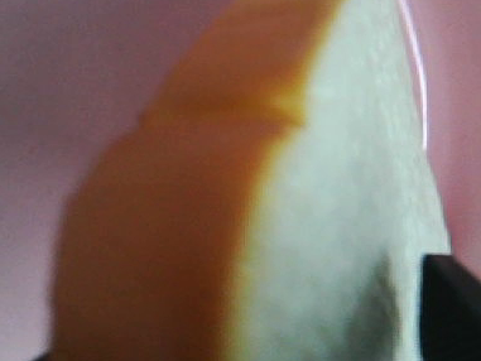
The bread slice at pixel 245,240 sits 7 cm from the gripper's fingertips.
